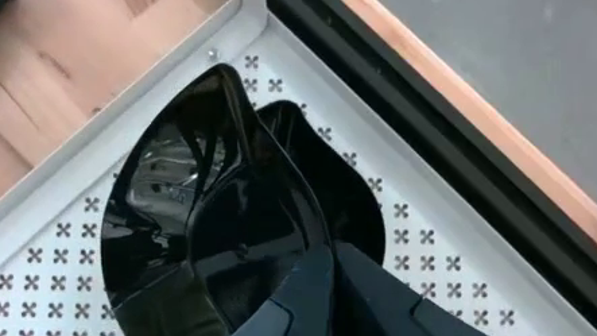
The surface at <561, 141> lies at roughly 1.061m from the camera.
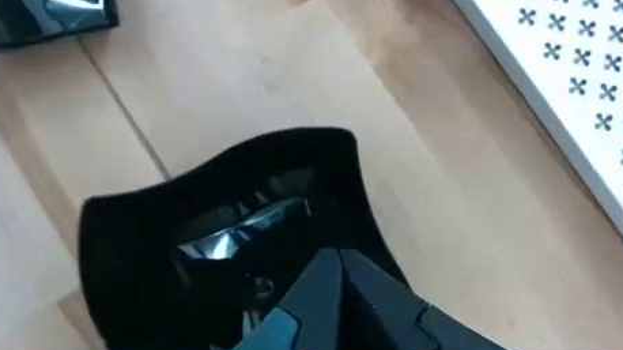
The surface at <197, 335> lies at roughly 0.150m from the camera.
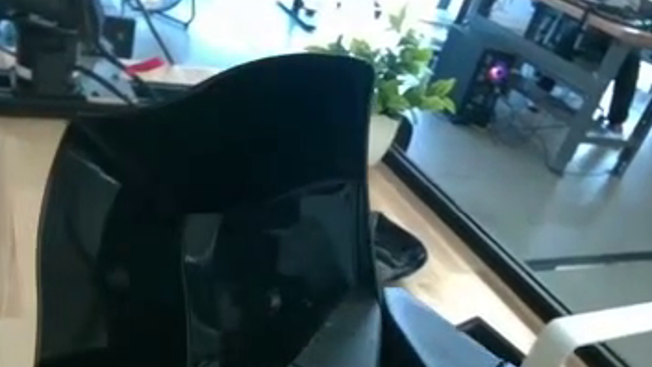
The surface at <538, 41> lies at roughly 3.633m from the camera.
